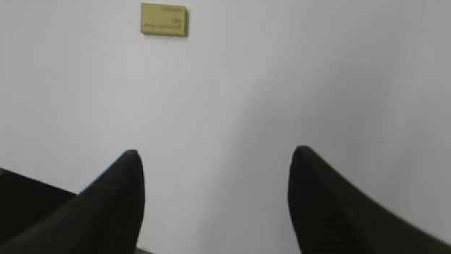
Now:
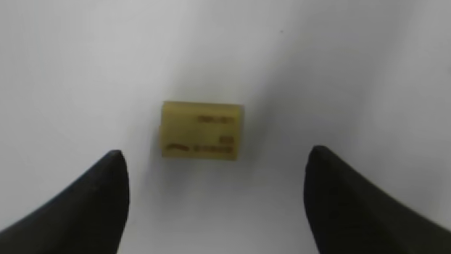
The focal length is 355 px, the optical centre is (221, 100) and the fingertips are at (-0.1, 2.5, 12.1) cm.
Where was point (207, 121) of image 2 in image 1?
[166, 10]
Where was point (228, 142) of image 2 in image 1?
[179, 22]
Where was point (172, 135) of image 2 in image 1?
[146, 18]
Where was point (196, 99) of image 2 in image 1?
[161, 4]
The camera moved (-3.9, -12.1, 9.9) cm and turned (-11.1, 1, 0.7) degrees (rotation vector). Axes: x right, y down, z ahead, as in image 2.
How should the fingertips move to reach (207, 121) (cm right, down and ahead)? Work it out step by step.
Match in image 1: (166, 10)
Lens distortion: small
Corrected for the turn = (166, 10) rotated by (11.1, -1, -0.7) degrees = (154, -68)
Shift in y = -68 − 121 = -189 px
Pixels from centre = -68 − 100 = -168 px
Depth = (focal length × move down − pixels from centre × move ahead) / shift = (355 × (-12.1) − (-168) × 9.9) / (-189) = (-4295.5 − (-1663.2)) / (-189) = -2632.3 / (-189) = 13.9 cm
Right of the camera = (x − centre x) × depth / focal length = (207 − 221) × 13.9 / 355 = -0.5 cm
Down from the camera = (y − centre y) × depth / focal length = (121 − 100) × 13.9 / 355 = 0.8 cm
From the fingertips = (right, down, depth) − fingertips = (-0.5, 0.8, 13.9) − (-0.1, 2.5, 12.1) = (-0.4, -1.7, 1.8) cm
Between the fingers? no
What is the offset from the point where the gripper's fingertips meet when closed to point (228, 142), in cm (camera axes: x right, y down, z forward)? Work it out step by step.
Match in image 1: (179, 22)
Lens distortion: small
Corrected for the turn = (179, 22) rotated by (11.1, -1, -0.7) degrees = (168, -54)
Shift in y = -54 − 142 = -196 px
Pixels from centre = -54 − 100 = -154 px
Depth = (focal length × move down − pixels from centre × move ahead) / shift = (355 × (-12.1) − (-154) × 9.9) / (-196) = (-4295.5 − (-1524.6)) / (-196) = -2770.9 / (-196) = 14.1 cm
Right of the camera = (x − centre x) × depth / focal length = (228 − 221) × 14.1 / 355 = 0.3 cm
Down from the camera = (y − centre y) × depth / focal length = (142 − 100) × 14.1 / 355 = 1.7 cm
From the fingertips = (right, down, depth) − fingertips = (0.3, 1.7, 14.1) − (-0.1, 2.5, 12.1) = (0.4, -0.8, 2.0) cm
Between the fingers? no
